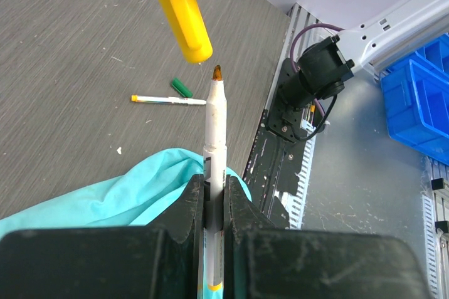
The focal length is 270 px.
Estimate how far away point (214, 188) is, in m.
0.115
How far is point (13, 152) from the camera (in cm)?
32.3
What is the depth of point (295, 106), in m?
0.539
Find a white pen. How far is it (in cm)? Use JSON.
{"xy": [215, 123], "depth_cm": 10.5}
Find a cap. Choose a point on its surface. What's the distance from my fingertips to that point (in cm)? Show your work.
Where the fingertips would meet: at (211, 182), depth: about 14.9 cm
Cap: at (185, 26), depth: about 8.6 cm
Ahead = object depth - fingertip depth = 8.6 - 14.9 = -6.3 cm
Right of the fingertips: about -0.7 cm
Down from the fingertips: about -5.7 cm
Straight-line distance = sqrt(ahead^2 + right^2 + down^2) = sqrt((-6.3)^2 + (-0.7)^2 + (-5.7)^2) = 8.5 cm
